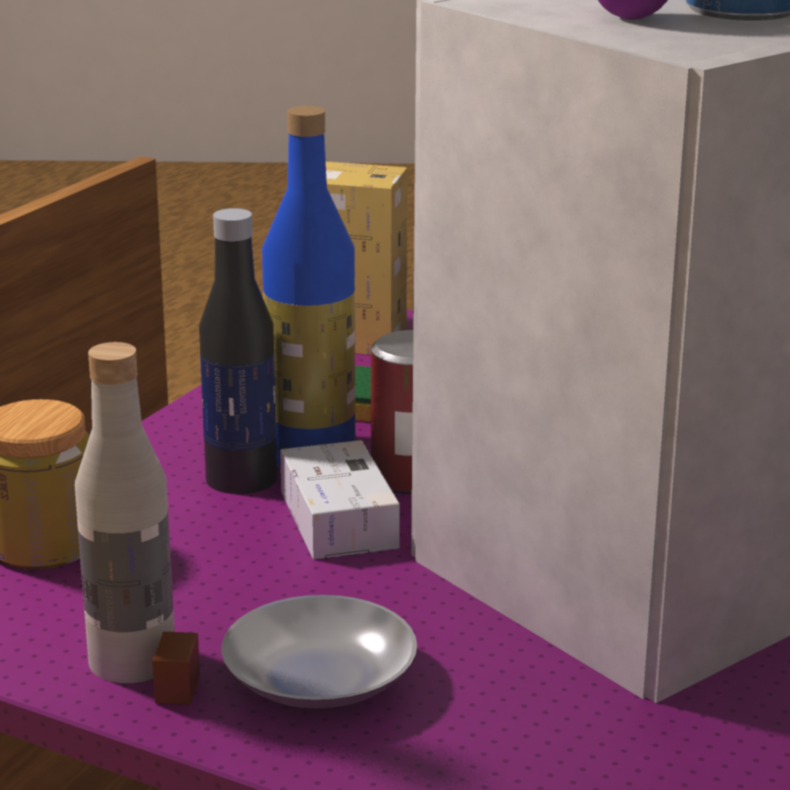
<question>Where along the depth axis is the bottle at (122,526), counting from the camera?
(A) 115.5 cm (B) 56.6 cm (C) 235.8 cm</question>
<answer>A</answer>
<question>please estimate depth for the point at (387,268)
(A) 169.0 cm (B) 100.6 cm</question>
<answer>A</answer>
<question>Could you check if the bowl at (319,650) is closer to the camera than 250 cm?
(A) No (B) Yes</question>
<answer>B</answer>
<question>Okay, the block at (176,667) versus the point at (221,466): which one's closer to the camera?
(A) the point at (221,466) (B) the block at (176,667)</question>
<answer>B</answer>
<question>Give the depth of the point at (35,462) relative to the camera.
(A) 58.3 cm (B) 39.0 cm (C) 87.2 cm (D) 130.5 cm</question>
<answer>D</answer>
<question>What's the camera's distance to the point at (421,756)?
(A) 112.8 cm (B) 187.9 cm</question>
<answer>A</answer>
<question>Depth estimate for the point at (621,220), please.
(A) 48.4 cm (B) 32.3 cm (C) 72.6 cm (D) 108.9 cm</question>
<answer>D</answer>
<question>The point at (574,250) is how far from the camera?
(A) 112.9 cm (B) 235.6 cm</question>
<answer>A</answer>
